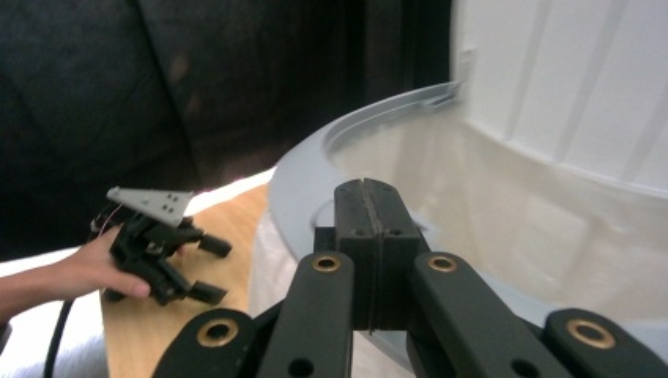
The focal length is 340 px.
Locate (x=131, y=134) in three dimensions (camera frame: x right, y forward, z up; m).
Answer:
(-0.678, 1.144, 0.181)

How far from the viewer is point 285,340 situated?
0.174 ft

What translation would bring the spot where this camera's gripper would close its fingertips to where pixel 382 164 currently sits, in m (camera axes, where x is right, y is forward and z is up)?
(0.026, 0.130, 0.024)

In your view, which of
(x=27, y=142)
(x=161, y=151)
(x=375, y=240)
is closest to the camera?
(x=375, y=240)

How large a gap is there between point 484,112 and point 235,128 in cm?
124.7

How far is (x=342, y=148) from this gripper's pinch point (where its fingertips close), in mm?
101

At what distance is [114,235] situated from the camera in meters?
0.37

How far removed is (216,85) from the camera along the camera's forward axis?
4.077 ft

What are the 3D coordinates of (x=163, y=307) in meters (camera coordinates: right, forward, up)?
(-0.202, 0.405, -0.142)

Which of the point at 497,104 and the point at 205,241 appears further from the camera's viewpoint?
the point at 205,241

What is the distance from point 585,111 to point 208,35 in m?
1.22

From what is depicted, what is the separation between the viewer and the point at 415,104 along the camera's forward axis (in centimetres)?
23.0

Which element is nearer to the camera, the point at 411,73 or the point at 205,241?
the point at 205,241

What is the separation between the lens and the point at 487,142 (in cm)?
23.5

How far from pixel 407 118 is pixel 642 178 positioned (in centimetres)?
12.8

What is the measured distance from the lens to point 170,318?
1.284ft

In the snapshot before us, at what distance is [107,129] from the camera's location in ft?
3.59

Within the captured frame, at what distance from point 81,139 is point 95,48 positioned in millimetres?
282

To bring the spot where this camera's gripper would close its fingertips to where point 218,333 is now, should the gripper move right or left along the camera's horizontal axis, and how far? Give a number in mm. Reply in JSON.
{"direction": "left", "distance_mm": 29}

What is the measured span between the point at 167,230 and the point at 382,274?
0.37 metres

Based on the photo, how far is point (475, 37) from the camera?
21.9cm

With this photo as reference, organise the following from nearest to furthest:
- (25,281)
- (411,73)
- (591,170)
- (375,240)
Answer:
(375,240) → (591,170) → (25,281) → (411,73)

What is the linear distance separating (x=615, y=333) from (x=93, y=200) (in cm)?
140.6

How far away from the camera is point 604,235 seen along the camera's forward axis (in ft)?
0.65

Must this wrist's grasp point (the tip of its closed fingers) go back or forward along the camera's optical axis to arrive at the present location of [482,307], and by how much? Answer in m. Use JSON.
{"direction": "back", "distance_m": 0.053}

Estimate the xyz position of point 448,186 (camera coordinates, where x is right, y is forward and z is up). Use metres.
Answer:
(0.092, 0.273, 0.002)

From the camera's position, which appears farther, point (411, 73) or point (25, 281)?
point (411, 73)
